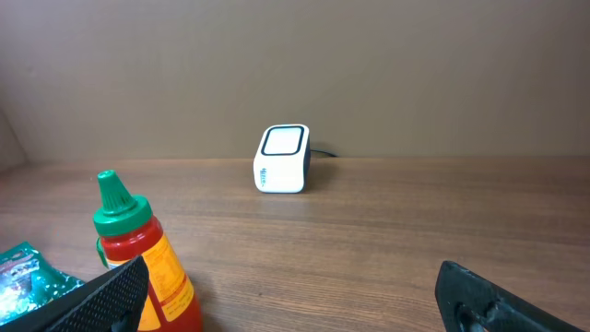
which object is farther from the fingertips, the bottle or the white cube scanner? just the name please.
white cube scanner
If the white cube scanner were picked up and set down at the green packet, which way would it have moved across the image: left or right?
left
Would the gripper fingertips overshoot the green packet given a forward move of 9 centimetres?
nope
For reaching the white cube scanner, does the green packet go up or down in the picture?
up
